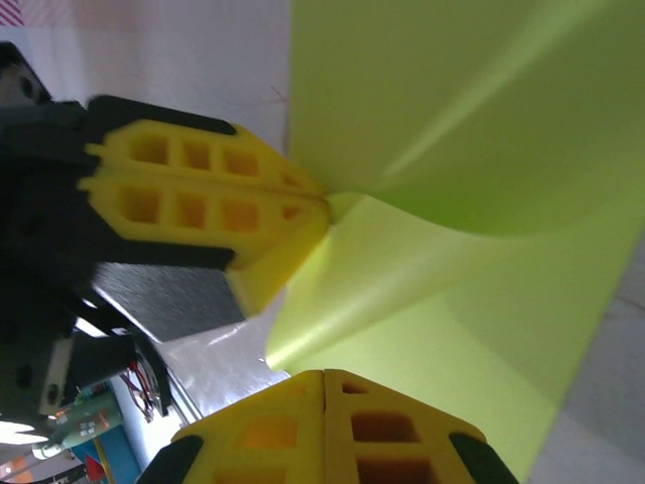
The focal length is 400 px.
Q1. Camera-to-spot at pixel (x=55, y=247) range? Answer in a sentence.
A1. The spot at pixel (x=55, y=247) sits 8.6 centimetres from the camera.

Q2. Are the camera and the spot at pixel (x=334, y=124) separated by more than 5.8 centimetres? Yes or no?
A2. yes

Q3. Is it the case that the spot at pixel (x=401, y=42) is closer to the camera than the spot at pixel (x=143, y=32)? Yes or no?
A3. yes

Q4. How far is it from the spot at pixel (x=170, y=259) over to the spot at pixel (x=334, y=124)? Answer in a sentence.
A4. Taking depth into account, the spot at pixel (x=170, y=259) and the spot at pixel (x=334, y=124) are 6.0 centimetres apart.

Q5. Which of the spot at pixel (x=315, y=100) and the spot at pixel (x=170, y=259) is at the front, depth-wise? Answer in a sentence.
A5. Of the spot at pixel (x=315, y=100) and the spot at pixel (x=170, y=259), nearest the camera position is the spot at pixel (x=170, y=259).

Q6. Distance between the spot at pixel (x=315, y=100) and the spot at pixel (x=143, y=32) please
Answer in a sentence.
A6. The actual distance between the spot at pixel (x=315, y=100) and the spot at pixel (x=143, y=32) is close to 14.2 centimetres.

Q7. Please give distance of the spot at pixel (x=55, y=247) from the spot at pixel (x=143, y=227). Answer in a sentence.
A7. Measured point to point, the spot at pixel (x=55, y=247) and the spot at pixel (x=143, y=227) are 1.8 centimetres apart.

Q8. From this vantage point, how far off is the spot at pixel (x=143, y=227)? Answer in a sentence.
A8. Relative to the camera, the spot at pixel (x=143, y=227) sits at a depth of 9.1 centimetres.

